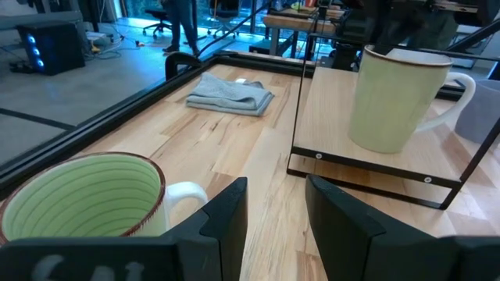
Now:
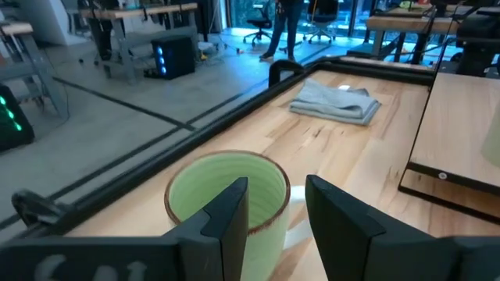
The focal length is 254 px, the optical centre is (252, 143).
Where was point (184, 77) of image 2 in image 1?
[71, 72]
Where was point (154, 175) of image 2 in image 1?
[13, 192]
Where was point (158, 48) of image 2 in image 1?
[29, 35]
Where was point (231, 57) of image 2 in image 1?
[130, 50]
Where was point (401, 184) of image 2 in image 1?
[288, 167]
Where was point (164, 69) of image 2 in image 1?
[41, 63]
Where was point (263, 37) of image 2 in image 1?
[165, 29]
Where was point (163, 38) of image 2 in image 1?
[34, 24]
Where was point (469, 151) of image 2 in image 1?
[338, 132]
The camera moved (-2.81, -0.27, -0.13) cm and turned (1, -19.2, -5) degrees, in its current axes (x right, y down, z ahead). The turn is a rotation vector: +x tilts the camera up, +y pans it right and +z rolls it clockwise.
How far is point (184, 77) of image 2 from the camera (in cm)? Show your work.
Match in image 1: (71, 72)
Lens distortion: small
Without the rotation = (71, 72) rotated by (-1, 19.2, 5) degrees = (184, 77)
Shift in x = 184 - 184 = 0 px, too small to triangulate
Depth by eye: about 351.6 cm
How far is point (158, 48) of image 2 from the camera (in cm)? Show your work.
Match in image 1: (29, 35)
Lens distortion: small
Without the rotation = (29, 35) rotated by (-1, 19.2, 5) degrees = (157, 47)
Shift in x = 157 - 158 = -1 px, too small to triangulate
Depth by eye: about 323.2 cm
